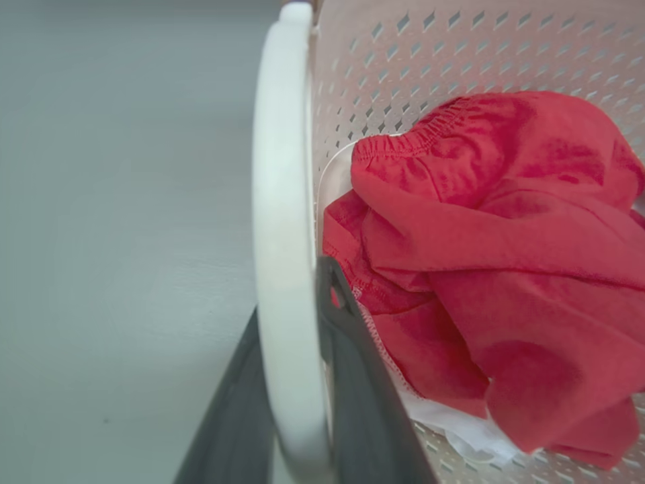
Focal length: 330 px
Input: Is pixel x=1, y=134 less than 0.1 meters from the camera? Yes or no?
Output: No.
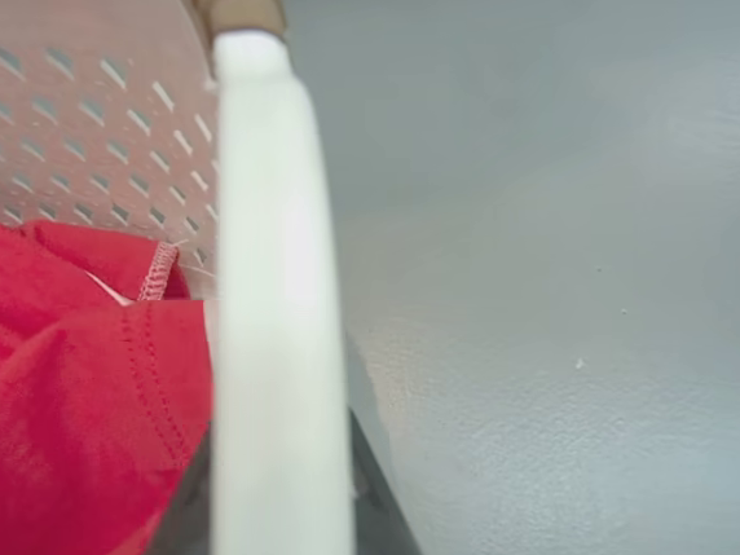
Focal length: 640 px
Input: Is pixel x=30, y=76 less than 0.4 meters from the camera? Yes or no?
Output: Yes.
